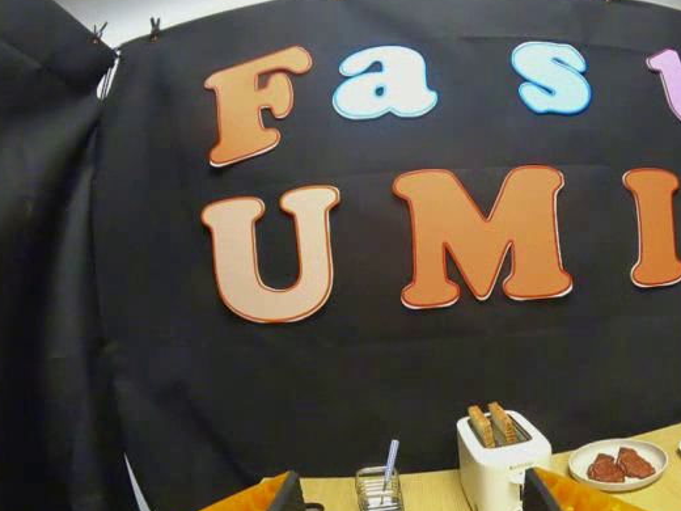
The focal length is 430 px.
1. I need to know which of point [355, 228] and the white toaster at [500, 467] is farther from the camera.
Point [355, 228].
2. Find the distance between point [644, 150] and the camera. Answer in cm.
Around 77.8 centimetres.
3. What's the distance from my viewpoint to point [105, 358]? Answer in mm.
Around 826 millimetres.
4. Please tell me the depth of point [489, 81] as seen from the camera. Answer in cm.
Around 84.0 centimetres.
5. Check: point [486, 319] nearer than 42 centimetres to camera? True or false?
False.
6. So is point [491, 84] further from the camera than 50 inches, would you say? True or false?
False.
